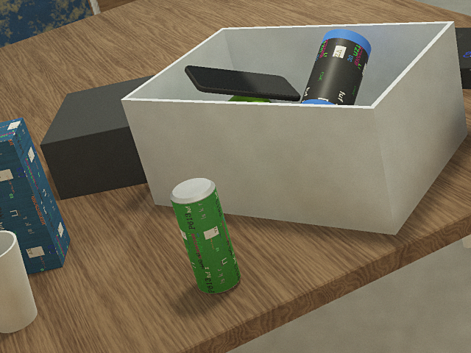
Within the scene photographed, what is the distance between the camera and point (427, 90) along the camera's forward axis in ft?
3.46

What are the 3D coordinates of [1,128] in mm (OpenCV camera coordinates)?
(-304, -62, 1084)

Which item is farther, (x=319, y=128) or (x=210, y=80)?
(x=210, y=80)

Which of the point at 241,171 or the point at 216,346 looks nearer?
the point at 216,346

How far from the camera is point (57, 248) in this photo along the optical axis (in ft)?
3.68

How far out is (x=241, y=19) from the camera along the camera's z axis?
192.4cm

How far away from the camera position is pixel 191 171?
1146mm

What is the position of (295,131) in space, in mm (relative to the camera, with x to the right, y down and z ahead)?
(72, -55, 1009)

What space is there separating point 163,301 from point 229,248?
108 millimetres

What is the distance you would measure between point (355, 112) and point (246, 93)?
23.7 cm

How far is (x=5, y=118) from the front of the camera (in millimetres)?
1713

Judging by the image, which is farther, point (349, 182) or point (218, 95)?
point (218, 95)

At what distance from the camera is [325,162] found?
1009 mm

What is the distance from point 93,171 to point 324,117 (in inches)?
17.82

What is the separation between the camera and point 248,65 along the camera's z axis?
133.0 centimetres

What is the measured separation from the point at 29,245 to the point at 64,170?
203 mm

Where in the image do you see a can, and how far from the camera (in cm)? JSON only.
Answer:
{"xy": [205, 235], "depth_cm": 94.6}

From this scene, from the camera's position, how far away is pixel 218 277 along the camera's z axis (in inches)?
38.28
